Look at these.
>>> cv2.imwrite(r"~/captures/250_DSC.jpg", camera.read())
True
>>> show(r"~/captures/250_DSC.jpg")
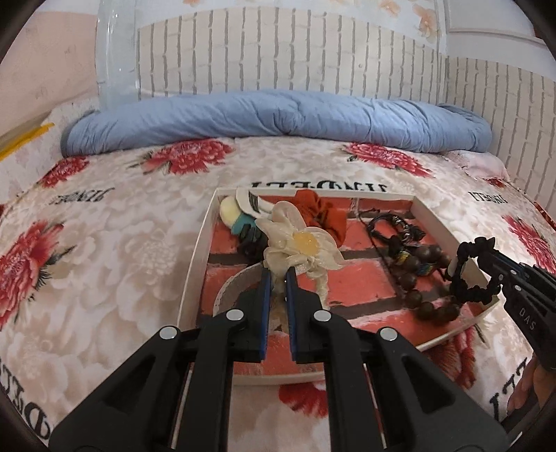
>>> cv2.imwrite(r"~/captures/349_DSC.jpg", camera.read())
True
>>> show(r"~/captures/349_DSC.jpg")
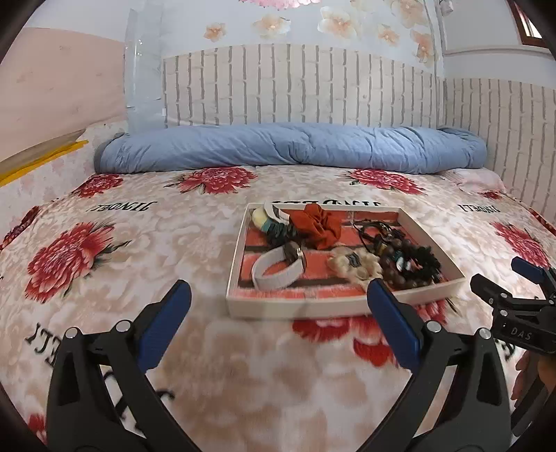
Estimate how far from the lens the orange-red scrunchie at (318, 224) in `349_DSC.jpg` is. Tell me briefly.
329mm from the camera.
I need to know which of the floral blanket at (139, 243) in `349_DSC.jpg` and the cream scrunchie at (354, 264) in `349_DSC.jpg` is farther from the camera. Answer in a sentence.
It would be the floral blanket.
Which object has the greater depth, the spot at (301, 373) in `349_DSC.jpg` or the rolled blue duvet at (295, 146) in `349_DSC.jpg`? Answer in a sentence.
The rolled blue duvet at (295, 146) in `349_DSC.jpg` is the more distant one.
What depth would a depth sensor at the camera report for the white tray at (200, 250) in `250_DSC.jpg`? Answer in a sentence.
I'd say 202mm.
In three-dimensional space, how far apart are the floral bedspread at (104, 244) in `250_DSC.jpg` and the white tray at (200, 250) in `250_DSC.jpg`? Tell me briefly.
Just about 169mm.
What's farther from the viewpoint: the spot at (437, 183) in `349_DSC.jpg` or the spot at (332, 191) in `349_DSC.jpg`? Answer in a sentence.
That would be the spot at (437, 183) in `349_DSC.jpg`.
